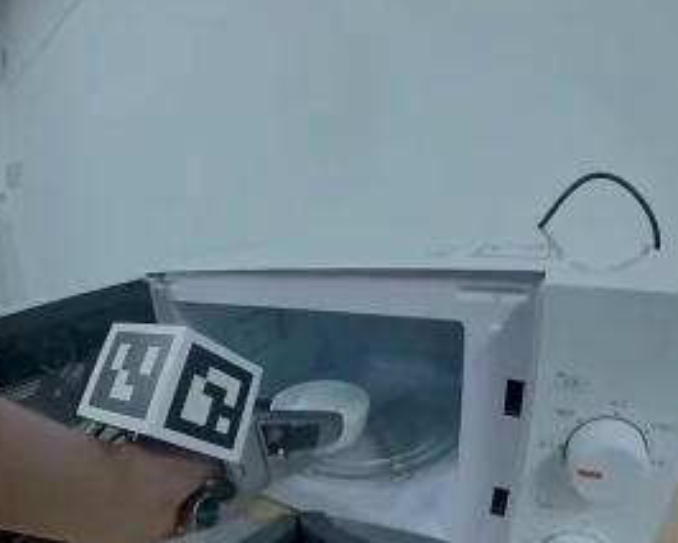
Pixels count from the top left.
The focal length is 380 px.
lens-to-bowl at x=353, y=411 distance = 33.3 cm
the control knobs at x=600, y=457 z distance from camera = 14.0 cm
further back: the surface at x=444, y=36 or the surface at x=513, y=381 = the surface at x=444, y=36
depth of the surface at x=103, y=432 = 19.6 cm
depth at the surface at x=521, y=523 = 17.7 cm
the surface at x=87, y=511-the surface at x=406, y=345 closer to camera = the surface at x=87, y=511
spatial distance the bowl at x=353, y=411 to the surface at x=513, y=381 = 17.4 cm
